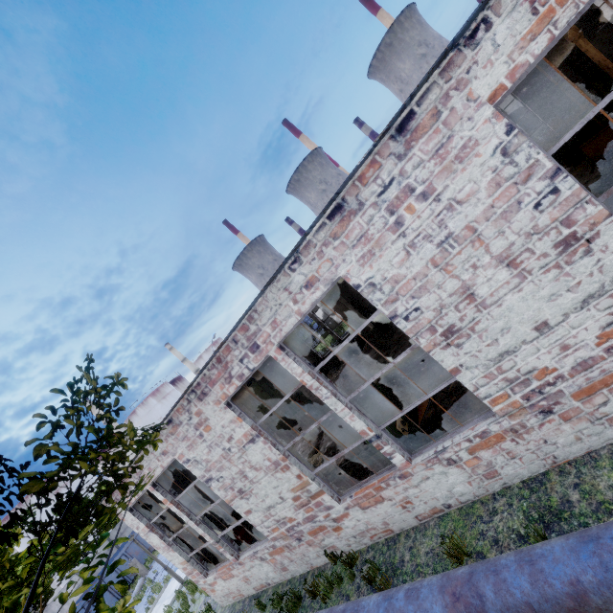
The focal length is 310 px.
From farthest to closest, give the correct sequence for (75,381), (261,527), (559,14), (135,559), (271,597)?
(135,559), (271,597), (261,527), (75,381), (559,14)

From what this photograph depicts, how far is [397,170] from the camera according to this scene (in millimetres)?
3771

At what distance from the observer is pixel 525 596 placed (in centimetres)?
271

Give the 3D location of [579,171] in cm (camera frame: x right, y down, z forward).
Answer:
(977, -481, 1095)

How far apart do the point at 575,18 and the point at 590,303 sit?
294 centimetres

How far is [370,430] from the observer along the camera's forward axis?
17.6ft

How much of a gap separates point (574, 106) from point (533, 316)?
1363 cm

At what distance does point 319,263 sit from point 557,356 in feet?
11.1

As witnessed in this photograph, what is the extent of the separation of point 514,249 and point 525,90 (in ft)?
43.4

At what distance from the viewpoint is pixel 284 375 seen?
9.38 m

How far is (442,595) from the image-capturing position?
322 cm

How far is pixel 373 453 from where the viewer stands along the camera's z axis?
8711 mm

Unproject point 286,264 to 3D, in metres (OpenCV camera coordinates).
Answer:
(-0.30, -0.64, 4.68)

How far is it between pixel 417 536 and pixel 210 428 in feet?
14.9

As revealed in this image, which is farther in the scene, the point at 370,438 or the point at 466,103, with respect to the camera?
the point at 370,438

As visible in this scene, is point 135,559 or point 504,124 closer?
point 504,124

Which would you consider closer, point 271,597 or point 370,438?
point 370,438

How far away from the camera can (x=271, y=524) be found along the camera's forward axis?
7238 mm

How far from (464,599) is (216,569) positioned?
348 inches

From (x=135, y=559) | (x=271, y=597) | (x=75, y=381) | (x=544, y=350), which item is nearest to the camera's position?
(x=544, y=350)

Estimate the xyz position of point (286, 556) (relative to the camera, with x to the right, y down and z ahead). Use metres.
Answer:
(-0.48, 6.16, 7.54)

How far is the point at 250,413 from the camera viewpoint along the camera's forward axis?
647 cm

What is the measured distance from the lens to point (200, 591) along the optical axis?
38.1ft
